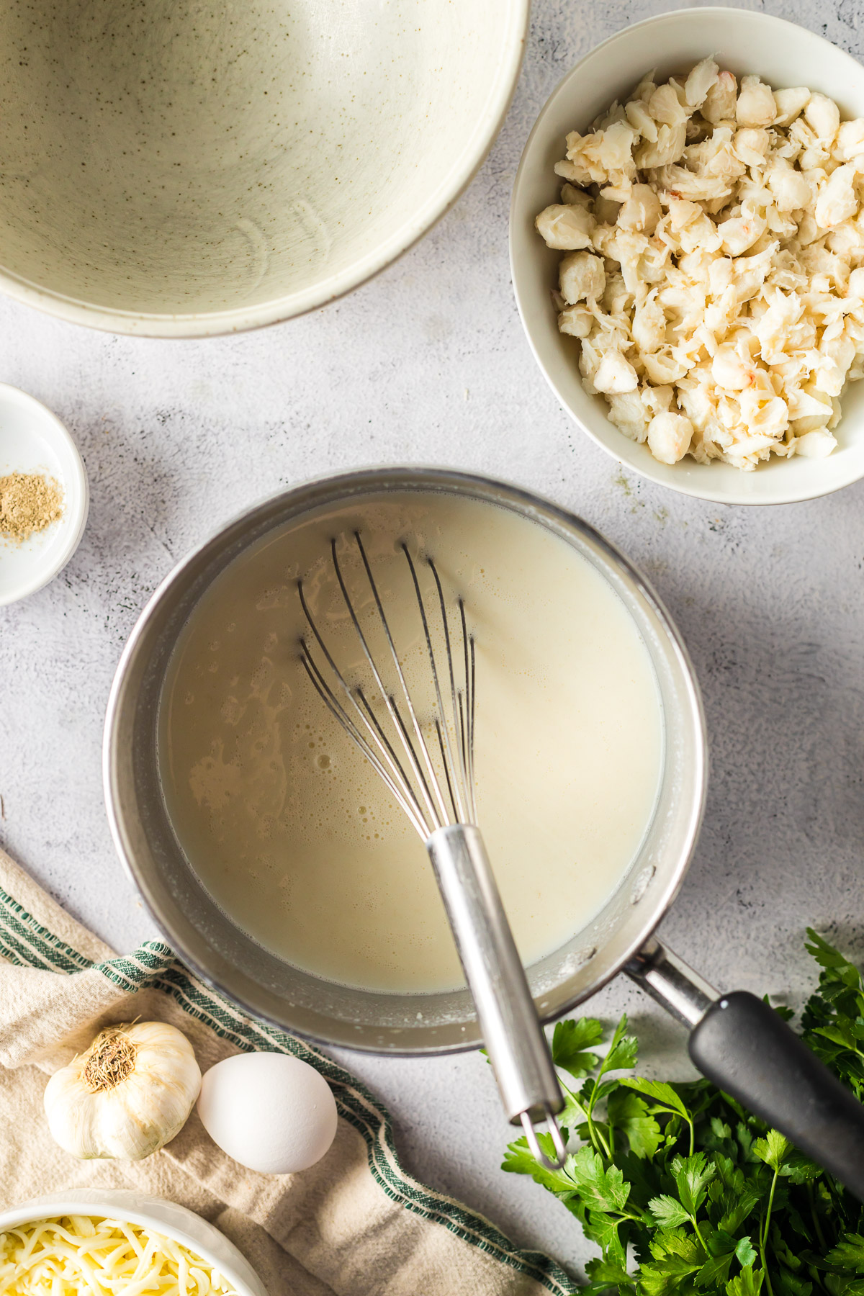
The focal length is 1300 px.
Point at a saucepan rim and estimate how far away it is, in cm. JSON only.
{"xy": [481, 492], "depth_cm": 45.9}
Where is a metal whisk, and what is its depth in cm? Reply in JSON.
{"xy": [443, 816], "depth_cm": 48.9}
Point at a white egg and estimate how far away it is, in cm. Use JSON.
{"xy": [268, 1111], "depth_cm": 51.0}
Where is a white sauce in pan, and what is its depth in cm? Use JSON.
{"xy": [335, 803], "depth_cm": 50.2}
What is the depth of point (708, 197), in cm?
48.1
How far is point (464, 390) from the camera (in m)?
0.525
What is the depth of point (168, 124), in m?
0.490
